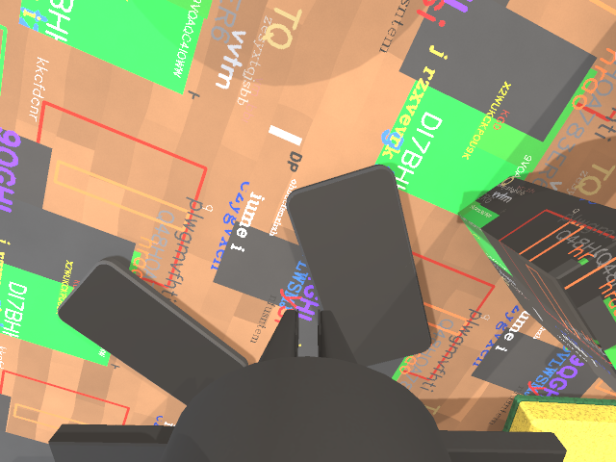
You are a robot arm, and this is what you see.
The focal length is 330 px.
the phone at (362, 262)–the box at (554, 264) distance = 11.5 cm
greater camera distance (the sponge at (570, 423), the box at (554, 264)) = the sponge
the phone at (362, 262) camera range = 23.7 cm
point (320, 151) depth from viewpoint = 21.9 cm
